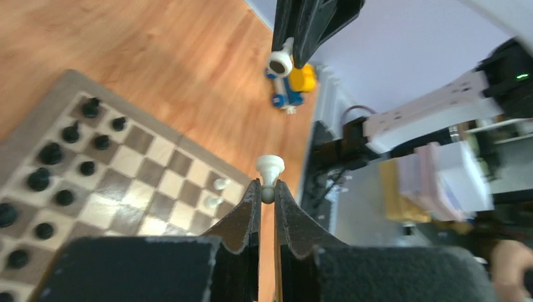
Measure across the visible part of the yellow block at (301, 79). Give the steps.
True size ≈ 5.4 cm
Opposite edges: (289, 83), (315, 75)
Size in pixels = √((315 − 289)² + (83 − 75)²) = 27 px
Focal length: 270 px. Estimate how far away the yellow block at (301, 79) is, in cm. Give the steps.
Depth = focal length × true size ÷ size in pixels = 270 × 5.4 ÷ 27 = 54.0 cm
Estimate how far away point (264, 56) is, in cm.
59.6
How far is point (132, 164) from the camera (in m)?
0.32
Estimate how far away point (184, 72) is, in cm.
43.4
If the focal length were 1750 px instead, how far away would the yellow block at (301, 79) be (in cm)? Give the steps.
Depth = focal length × true size ÷ size in pixels = 1750 × 5.4 ÷ 27 = 350.0 cm
